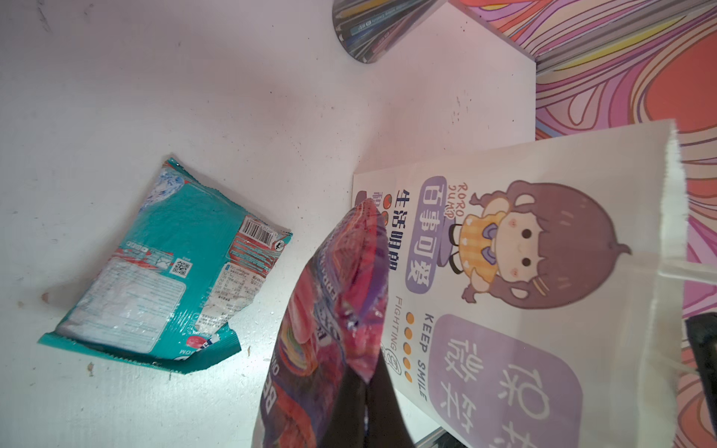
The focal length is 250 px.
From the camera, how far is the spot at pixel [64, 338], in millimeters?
I'd say 174 millimeters.
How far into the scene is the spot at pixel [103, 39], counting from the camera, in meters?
Its depth is about 0.207 meters.
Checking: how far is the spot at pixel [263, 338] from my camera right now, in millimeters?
The camera is 279 millimeters from the spot at pixel [263, 338].
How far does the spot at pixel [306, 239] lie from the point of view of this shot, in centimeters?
That's 30.3 centimeters.
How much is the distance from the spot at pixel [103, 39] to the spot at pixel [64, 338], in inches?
Best guess: 8.6 inches.
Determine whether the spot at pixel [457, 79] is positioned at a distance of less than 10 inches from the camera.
No.
